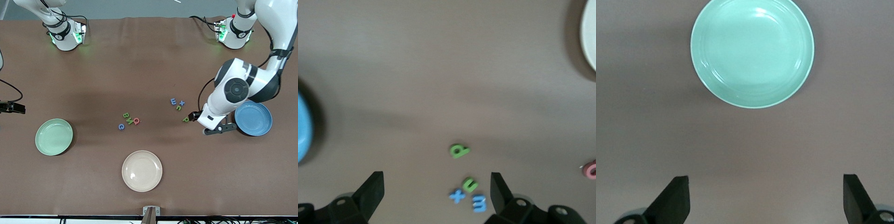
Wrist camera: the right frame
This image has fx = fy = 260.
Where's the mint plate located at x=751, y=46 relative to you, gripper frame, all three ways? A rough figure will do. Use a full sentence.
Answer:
Getting the fingertips onto the mint plate located at x=751, y=46 requires moving 0.04 m left, 0.09 m up and 0.29 m forward.
